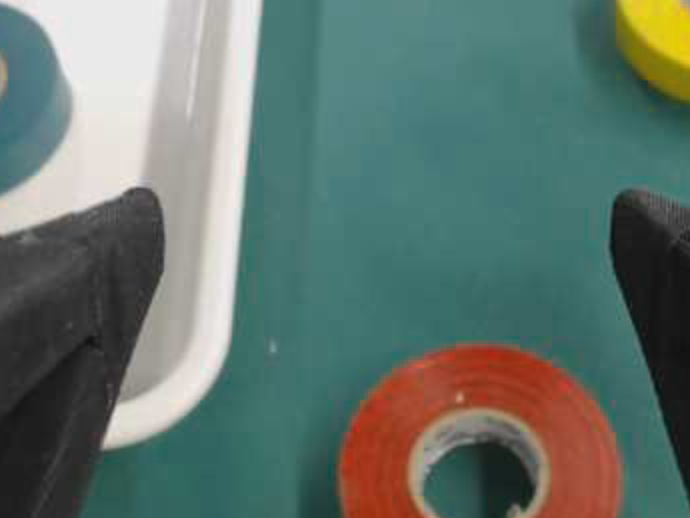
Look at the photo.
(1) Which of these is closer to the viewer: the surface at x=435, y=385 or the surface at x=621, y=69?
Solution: The surface at x=435, y=385.
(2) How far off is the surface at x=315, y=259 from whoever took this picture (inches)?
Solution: Approximately 15.6 in.
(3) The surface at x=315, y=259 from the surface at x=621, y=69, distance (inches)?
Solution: Approximately 4.9 in.
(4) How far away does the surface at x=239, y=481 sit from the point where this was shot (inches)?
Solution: Approximately 14.3 in.
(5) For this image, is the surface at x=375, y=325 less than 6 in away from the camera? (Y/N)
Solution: N.
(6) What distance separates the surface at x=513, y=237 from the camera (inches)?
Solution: Approximately 15.6 in.
